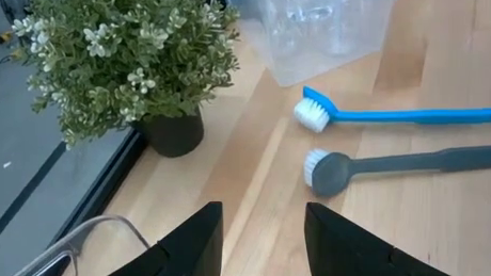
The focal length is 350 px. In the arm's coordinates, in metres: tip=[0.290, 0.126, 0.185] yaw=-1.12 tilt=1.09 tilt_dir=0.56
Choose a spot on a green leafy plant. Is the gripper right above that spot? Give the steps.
Green leafy plant: at (127, 43)
Spot straight below the gripper: below the image
Gap right in the image ≈ -0.094 m
Gap up in the image ≈ 0.181 m
Image right, in the arm's axes = (cos(yaw), sin(yaw)) = (cos(-1.12), sin(-1.12)) = (0.436, -0.900)
Image up, in the arm's axes = (-sin(yaw), cos(yaw)) = (0.900, 0.436)
Move = gap right · image right + gap up · image up = -0.094 · (0.436, -0.900) + 0.181 · (0.900, 0.436) = (0.122, 0.164) m
New position = tip + move = (0.290, 0.126) + (0.122, 0.164) = (0.412, 0.290) m
Length of the move = √(0.122² + 0.164²) = 0.204 m
Lined up (within 0.02 m)? 0.204 ≥ 0.02, so no
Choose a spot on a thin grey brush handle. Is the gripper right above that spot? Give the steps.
Thin grey brush handle: at (478, 157)
Spot straight below the gripper: below the image
Gap right in the image ≈ 0.172 m
Gap up in the image ≈ 0.139 m
Image right, in the arm's axes = (cos(yaw), sin(yaw)) = (cos(-1.12), sin(-1.12)) = (0.436, -0.900)
Image up, in the arm's axes = (-sin(yaw), cos(yaw)) = (0.900, 0.436)
Move = gap right · image right + gap up · image up = 0.172 · (0.436, -0.900) + 0.139 · (0.900, 0.436) = (0.200, -0.094) m
New position = tip + move = (0.290, 0.126) + (0.200, -0.094) = (0.490, 0.032) m
Length of the move = √(0.200² + (-0.094)²) = 0.221 m
Lined up (within 0.02 m)? 0.221 ≥ 0.02, so no
